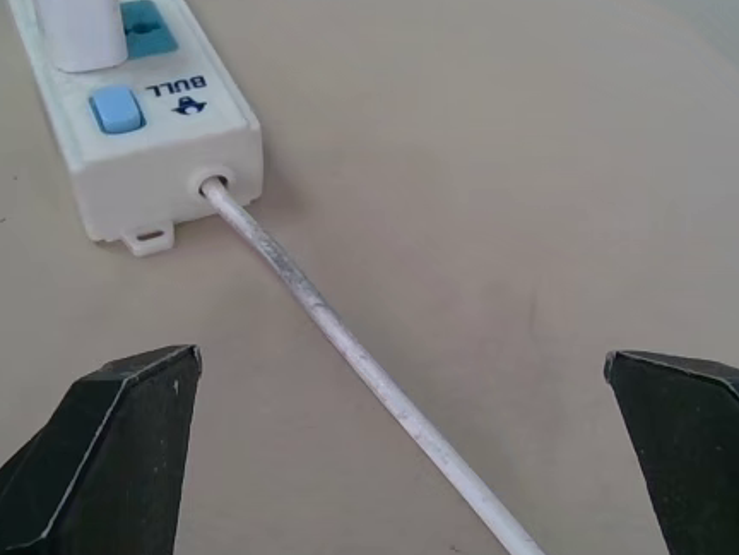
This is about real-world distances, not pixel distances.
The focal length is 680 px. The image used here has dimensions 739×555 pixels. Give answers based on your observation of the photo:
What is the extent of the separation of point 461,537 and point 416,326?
0.071 metres

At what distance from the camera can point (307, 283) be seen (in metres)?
0.215

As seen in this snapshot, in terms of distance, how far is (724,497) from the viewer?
7.5cm

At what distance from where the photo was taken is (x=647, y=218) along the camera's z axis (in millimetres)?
283

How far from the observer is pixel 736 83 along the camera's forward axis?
36.8 cm

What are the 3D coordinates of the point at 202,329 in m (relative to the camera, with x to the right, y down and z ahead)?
(-0.053, 0.017, 0.212)

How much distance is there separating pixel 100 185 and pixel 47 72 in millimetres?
49

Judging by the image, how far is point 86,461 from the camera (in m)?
0.064

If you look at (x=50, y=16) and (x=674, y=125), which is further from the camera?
(x=674, y=125)

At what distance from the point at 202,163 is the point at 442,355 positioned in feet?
0.319

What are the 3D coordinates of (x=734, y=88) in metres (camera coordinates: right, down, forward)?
(0.194, -0.100, 0.365)

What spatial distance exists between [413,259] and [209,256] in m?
0.072

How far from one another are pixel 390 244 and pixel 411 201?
0.026m

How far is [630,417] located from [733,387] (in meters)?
0.024

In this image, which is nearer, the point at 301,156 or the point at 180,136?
the point at 180,136

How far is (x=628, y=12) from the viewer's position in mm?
399

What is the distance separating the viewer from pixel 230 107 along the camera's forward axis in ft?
0.683

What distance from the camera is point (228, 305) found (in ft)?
0.722

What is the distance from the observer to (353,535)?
7.02 inches

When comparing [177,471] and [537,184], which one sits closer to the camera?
[177,471]

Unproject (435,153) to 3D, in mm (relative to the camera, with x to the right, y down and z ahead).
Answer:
(28, -52, 287)

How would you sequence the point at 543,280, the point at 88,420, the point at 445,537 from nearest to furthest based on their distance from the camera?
the point at 88,420 < the point at 445,537 < the point at 543,280

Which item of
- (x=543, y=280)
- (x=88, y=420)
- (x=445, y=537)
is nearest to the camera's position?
(x=88, y=420)
